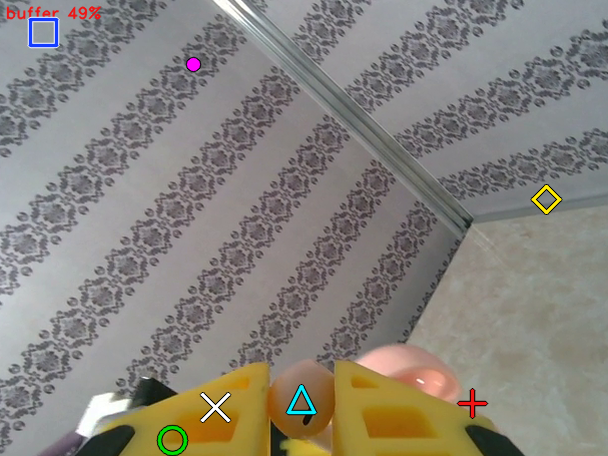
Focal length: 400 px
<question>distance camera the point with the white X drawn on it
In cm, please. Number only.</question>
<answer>7.0</answer>
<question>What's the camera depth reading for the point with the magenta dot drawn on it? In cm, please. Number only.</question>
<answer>70.6</answer>
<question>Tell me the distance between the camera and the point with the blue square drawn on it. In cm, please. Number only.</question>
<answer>62.6</answer>
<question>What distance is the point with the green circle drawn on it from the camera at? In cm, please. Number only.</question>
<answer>6.4</answer>
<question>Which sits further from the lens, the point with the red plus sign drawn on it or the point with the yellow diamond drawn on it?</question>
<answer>point with the yellow diamond drawn on it</answer>
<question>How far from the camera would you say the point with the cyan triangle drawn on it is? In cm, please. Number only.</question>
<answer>8.1</answer>
